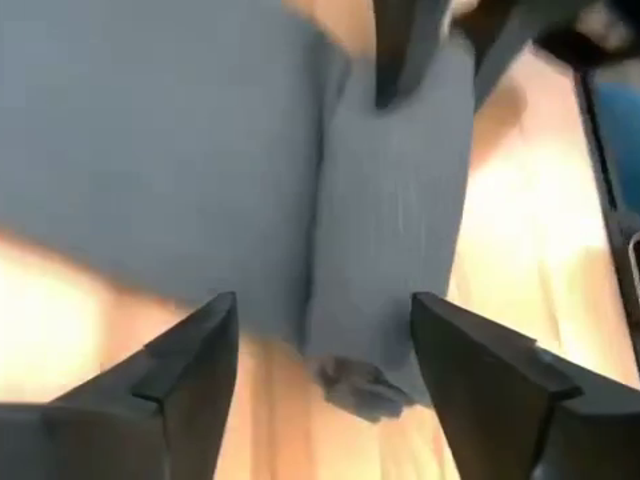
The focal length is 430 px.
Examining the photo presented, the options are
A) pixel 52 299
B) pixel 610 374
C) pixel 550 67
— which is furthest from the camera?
pixel 550 67

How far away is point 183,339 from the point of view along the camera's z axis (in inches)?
2.97

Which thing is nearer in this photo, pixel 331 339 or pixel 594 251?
pixel 331 339

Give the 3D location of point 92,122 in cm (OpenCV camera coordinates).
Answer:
(-7.6, -4.0, 13.9)

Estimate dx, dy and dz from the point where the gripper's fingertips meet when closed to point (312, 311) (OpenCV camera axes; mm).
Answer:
(-4, 1, 21)

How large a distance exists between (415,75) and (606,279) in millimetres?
149

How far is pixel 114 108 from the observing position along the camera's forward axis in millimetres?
143

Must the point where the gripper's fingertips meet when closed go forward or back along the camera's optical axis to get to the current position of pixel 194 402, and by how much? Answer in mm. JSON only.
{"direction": "back", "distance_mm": 41}

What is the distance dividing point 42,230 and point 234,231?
60 millimetres

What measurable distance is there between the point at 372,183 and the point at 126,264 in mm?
81

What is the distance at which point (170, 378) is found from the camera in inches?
2.45

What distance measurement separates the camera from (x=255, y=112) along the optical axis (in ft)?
0.534

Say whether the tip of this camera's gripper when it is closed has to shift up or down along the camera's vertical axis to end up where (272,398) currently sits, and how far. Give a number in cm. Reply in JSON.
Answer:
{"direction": "down", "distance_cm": 3.1}

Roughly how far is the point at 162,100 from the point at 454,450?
0.454 feet

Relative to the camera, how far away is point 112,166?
0.453 feet

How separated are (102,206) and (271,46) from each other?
0.303ft

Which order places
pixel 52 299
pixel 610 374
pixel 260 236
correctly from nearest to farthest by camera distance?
pixel 52 299 → pixel 260 236 → pixel 610 374

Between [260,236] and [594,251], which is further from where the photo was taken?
[594,251]

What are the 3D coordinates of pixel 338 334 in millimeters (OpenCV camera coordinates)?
(5, 27, 126)

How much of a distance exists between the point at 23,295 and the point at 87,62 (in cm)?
8.2

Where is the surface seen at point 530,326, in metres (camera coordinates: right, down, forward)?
(0.088, 0.036, 0.189)

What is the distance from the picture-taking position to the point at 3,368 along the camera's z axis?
11.1cm

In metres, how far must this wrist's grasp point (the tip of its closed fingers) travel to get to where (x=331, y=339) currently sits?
0.019

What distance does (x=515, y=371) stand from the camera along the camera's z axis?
6.8 cm

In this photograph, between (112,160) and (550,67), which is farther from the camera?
(550,67)

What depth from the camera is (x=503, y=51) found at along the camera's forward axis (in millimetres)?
173

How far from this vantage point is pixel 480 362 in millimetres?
76
